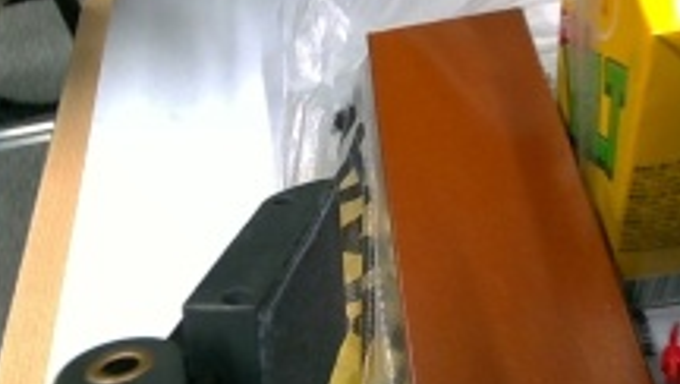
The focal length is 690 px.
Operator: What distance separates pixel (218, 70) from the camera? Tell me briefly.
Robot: Approximately 296mm.
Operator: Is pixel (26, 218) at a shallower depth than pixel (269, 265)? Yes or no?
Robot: No.
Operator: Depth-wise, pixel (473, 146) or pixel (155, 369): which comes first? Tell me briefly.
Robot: Pixel (155, 369).
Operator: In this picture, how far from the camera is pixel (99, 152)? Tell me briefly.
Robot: 280mm or so.
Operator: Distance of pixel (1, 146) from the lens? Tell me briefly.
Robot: About 1329mm.
